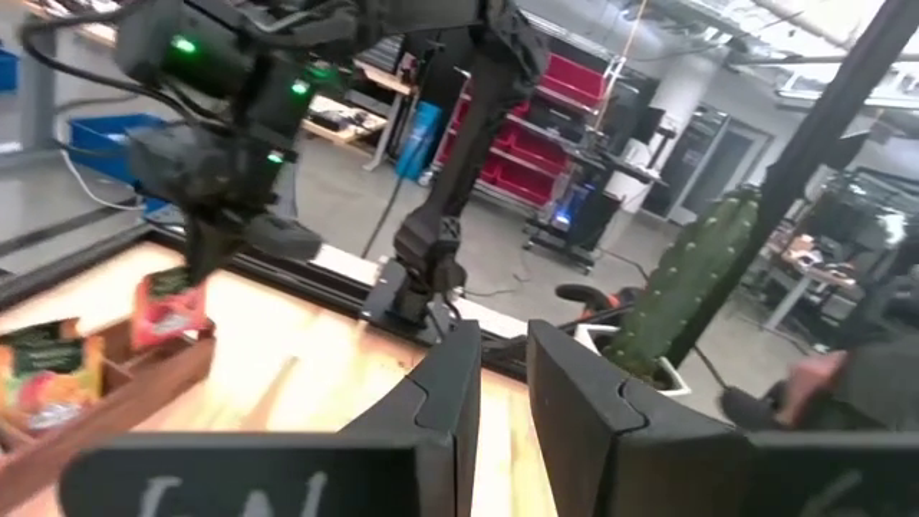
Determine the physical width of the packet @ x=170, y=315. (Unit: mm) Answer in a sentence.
In reality, the packet @ x=170, y=315 is 60 mm wide.
